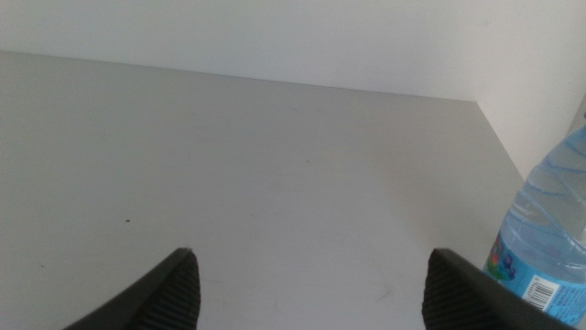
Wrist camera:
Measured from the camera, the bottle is 24.6 centimeters away.
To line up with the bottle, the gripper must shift right.
